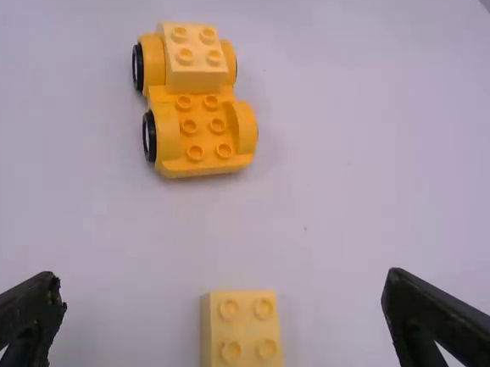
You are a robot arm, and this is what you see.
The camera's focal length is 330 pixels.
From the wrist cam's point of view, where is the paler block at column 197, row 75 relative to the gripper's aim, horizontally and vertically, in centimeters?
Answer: 1.3 centimetres left; 4.0 centimetres up
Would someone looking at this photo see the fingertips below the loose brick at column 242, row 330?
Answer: no
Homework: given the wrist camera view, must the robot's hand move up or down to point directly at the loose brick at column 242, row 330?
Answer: down
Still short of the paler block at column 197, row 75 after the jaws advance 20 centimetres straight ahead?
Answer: no
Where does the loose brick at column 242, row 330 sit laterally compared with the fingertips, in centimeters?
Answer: 0.9 centimetres right
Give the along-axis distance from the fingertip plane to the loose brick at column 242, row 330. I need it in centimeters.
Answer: 2.7 centimetres
